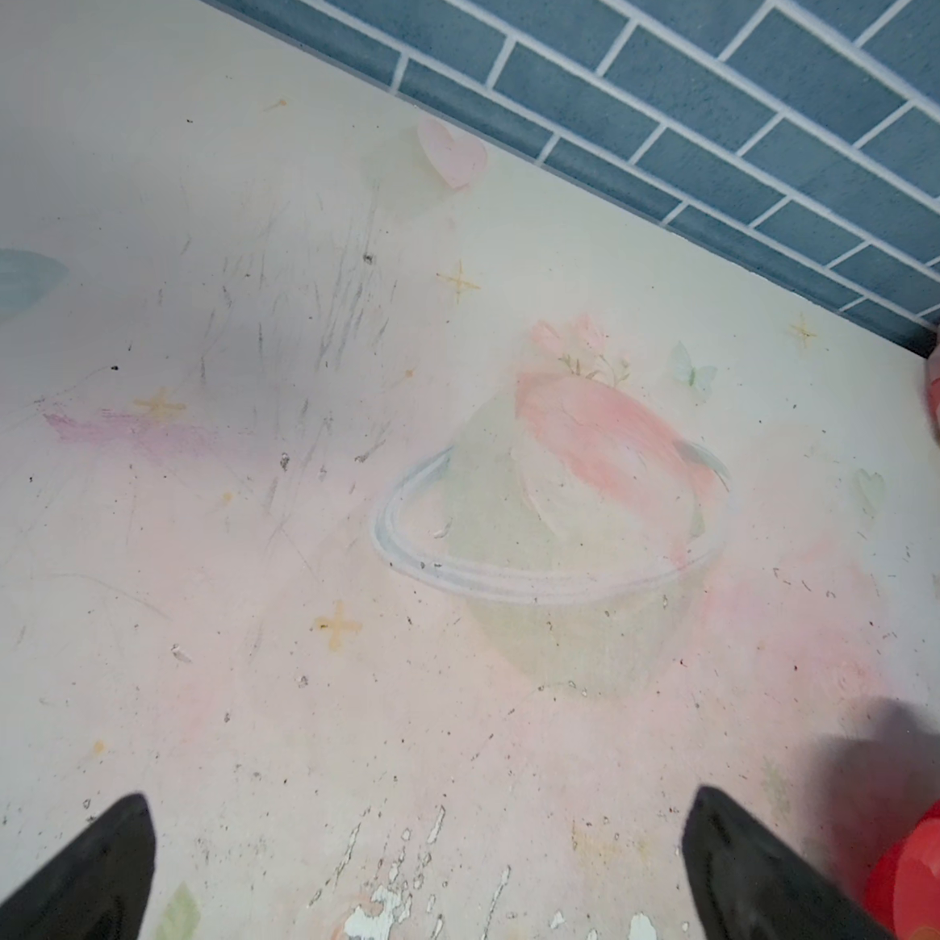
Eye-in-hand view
1. In this frame, does nudging the gripper right put more distance between it and the ringed planet located at (551,517)?
Nope
2. Would a 47 centimeters forward shift leave the gripper's fingertips beyond the ringed planet located at (551,517)?
Yep
